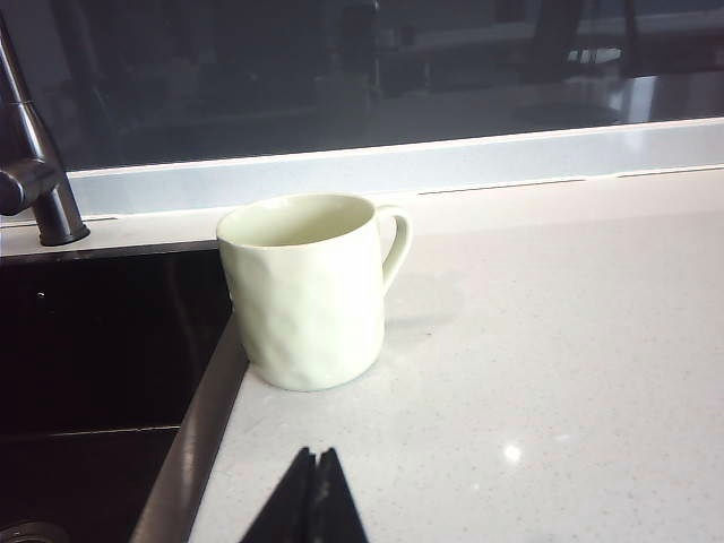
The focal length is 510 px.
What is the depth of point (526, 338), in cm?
32.2
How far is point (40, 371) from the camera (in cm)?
53.3
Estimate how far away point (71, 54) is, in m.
0.553
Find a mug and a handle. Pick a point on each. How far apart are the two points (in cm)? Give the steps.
Mug: at (308, 274), depth ≈ 25.3 cm
Handle: at (403, 236), depth ≈ 34.0 cm
Offset in the image plane ≈ 5.8 cm
Depth offset = 34.0 − 25.3 = 8.7 cm
Distance = √(offset in the image plane² + depth offset²) = √(5.8² + 8.7²) = 10.5 cm
